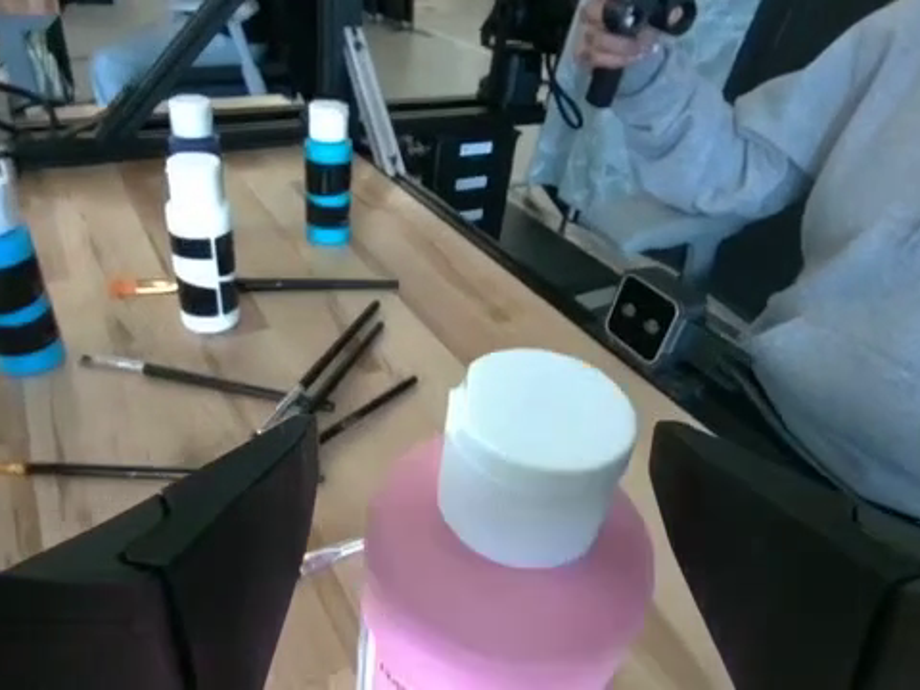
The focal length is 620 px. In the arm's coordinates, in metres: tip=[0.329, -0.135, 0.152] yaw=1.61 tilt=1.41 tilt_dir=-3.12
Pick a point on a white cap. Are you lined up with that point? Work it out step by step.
White cap: at (541, 424)
Where the gripper would land if it went straight down: (490, 458)
Error right in the image ≈ 0.003 m
Error up in the image ≈ -0.015 m (measured in the arm's xy plane; from this camera angle, the point appears above the landing spot)
Image right, in the arm's axes = (cos(yaw), sin(yaw)) = (cos(1.61), sin(1.61)) = (-0.039, 0.999)
Image up, in the arm's axes = (-sin(yaw), cos(yaw)) = (-0.999, -0.039)
Move = error right × image right + error up × image up = 0.003 × (-0.039, 0.999) + (-0.015) × (-0.999, -0.039) = (0.015, 0.004) m
Goal = tip + move = (0.329, -0.135) + (0.015, 0.004) = (0.344, -0.131) m
Distance to move = √(0.015² + 0.004²) = 0.016 m
Lined up (within 0.02 m)? 0.016 < 0.02, so yes
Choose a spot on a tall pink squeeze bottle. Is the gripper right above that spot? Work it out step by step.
Tall pink squeeze bottle: at (508, 543)
Where the gripper would land if it went straight down: (490, 458)
Error right in the image ≈ 0.000 m
Error up in the image ≈ -0.022 m
Image right, in the arm's axes = (cos(yaw), sin(yaw)) = (cos(1.61), sin(1.61)) = (-0.039, 0.999)
Image up, in the arm's axes = (-sin(yaw), cos(yaw)) = (-0.999, -0.039)
Move = error right × image right + error up × image up = 0.000 × (-0.039, 0.999) + (-0.022) × (-0.999, -0.039) = (0.022, 0.001) m
Goal = tip + move = (0.329, -0.135) + (0.022, 0.001) = (0.351, -0.134) m
Distance to move = √(0.022² + 0.001²) = 0.022 m
Lined up (within 0.02 m)? 0.022 ≥ 0.02, so no
